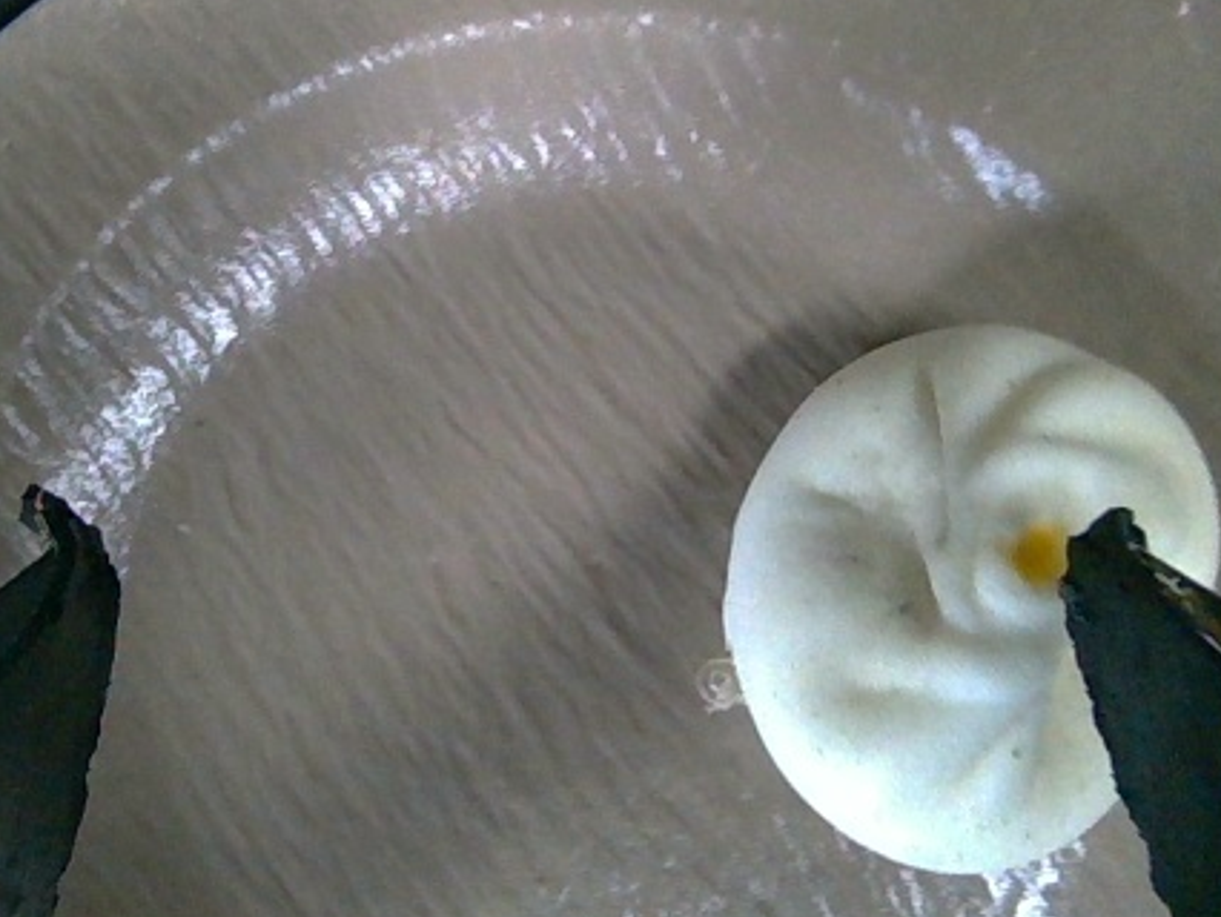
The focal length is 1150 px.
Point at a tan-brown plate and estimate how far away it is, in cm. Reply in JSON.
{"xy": [394, 224], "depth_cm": 15.5}
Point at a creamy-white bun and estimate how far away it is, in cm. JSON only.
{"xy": [901, 657], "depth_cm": 11.8}
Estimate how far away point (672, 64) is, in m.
0.153
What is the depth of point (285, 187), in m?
0.152
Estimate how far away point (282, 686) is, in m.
0.141
